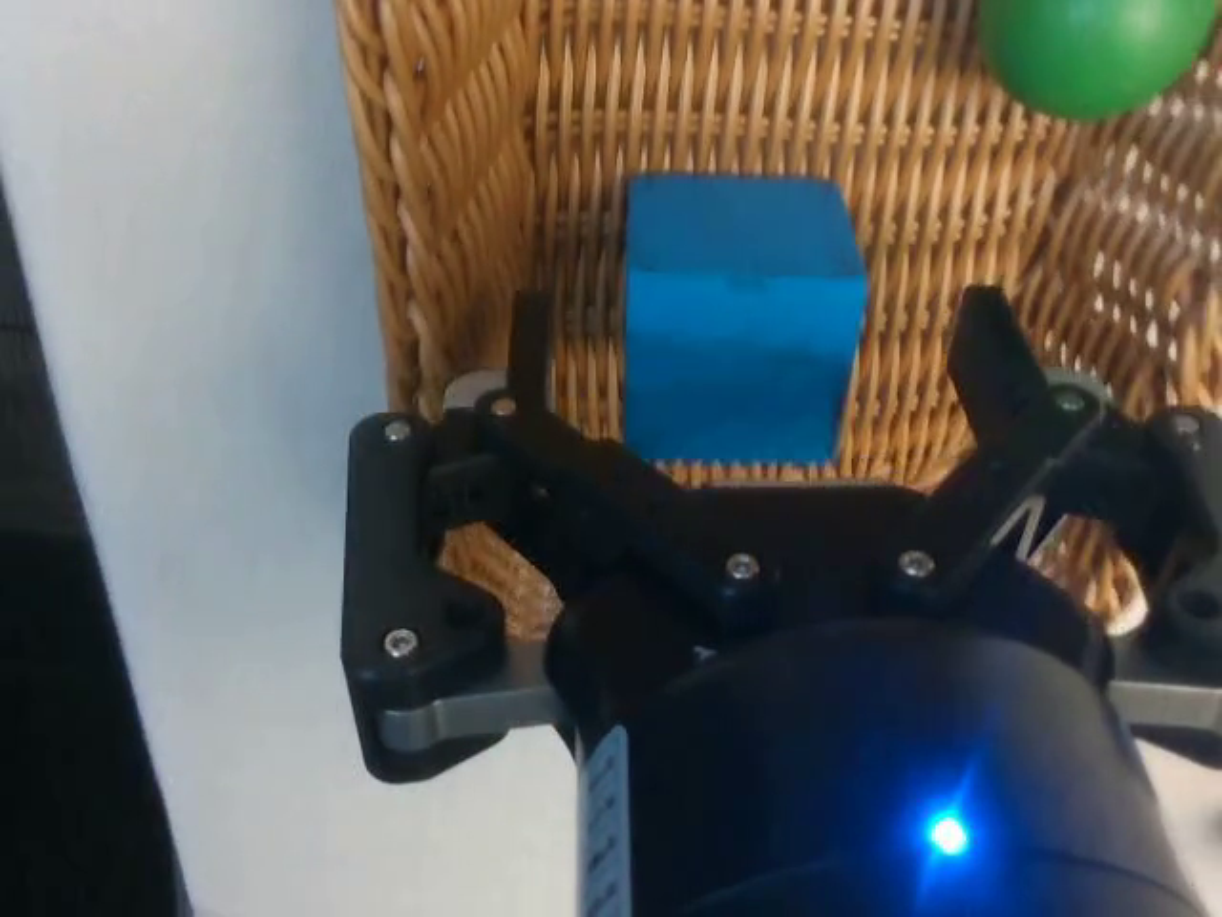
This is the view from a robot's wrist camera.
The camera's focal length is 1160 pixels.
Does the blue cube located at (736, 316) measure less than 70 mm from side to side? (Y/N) Y
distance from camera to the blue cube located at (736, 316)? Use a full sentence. From where the picture was taken, the blue cube located at (736, 316) is about 237 mm away.
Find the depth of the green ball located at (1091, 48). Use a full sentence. Looking through the camera, the green ball located at (1091, 48) is about 219 mm away.
